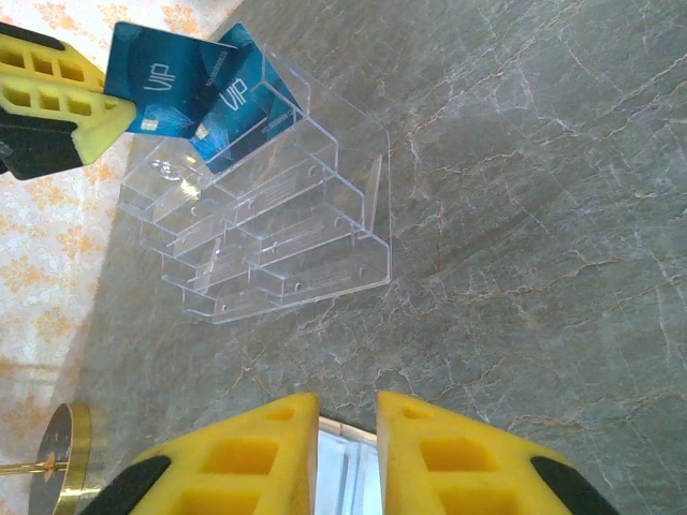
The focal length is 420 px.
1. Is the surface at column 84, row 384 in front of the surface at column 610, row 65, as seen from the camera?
Nope
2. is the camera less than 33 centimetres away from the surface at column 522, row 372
Yep
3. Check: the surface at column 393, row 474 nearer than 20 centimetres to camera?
Yep
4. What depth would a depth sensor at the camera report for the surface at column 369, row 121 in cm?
Around 29 centimetres
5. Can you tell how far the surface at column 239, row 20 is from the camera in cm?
Around 52 centimetres
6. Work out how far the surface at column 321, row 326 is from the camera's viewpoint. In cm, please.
Around 27 centimetres
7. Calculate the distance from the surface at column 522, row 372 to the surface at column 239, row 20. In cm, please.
Around 53 centimetres
